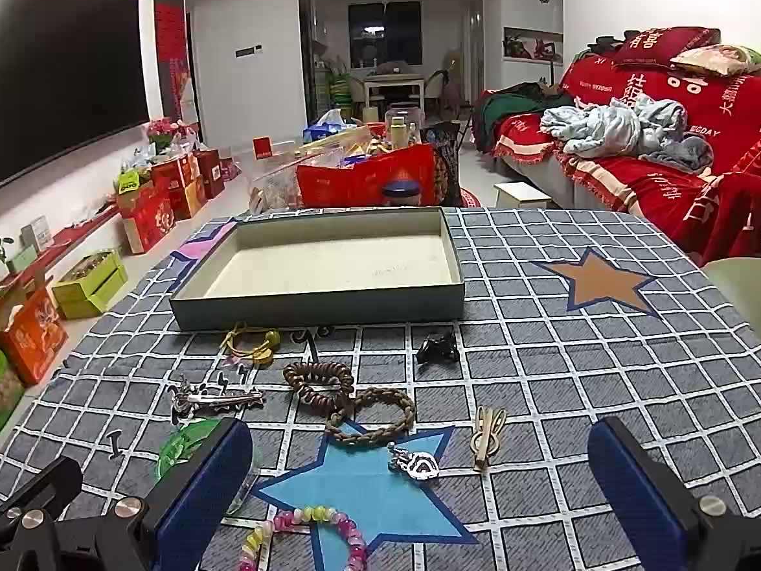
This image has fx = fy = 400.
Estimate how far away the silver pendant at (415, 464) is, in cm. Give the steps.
Physical size ≈ 3.1 cm
Endpoints: (391, 457), (439, 472)
Apparent size = √((439 - 391)² + (472 - 457)²) = 50 px
Depth = focal length · physical size / apparent size = 400 · 3.1 / 50 = 24.8 cm
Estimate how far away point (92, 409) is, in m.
0.260
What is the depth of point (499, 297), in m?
0.396
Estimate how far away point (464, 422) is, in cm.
26.2
